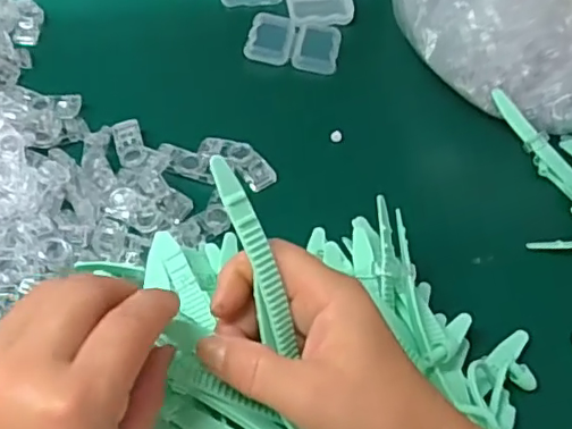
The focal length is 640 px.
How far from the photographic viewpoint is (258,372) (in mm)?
254

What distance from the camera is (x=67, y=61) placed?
0.52 metres

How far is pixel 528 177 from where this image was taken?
47.7 centimetres

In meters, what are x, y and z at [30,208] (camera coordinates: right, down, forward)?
(-0.160, -0.004, 0.394)

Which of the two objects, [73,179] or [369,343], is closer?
[369,343]

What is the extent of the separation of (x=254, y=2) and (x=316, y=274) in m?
0.38

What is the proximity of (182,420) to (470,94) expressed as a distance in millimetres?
328

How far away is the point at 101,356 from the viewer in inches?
8.60

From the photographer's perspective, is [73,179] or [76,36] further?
[76,36]

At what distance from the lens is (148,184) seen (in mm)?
418

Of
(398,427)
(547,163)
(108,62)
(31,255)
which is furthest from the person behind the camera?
(108,62)

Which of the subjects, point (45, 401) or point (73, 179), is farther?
point (73, 179)

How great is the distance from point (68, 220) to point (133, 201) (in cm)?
4.2

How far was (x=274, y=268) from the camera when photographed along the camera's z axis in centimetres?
27.7

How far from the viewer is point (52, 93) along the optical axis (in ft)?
1.62

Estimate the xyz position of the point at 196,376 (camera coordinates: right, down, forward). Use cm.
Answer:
(-4.0, 7.3, 29.0)

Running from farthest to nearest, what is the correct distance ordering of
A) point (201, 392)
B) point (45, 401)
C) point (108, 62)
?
point (108, 62), point (201, 392), point (45, 401)

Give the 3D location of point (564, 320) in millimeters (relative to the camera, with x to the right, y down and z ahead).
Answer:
(187, 72, 443)

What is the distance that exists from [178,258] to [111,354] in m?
0.13

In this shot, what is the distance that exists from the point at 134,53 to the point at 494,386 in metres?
0.39

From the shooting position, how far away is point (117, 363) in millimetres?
218

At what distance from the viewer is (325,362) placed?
0.845 feet

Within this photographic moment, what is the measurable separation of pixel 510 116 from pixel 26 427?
387 mm
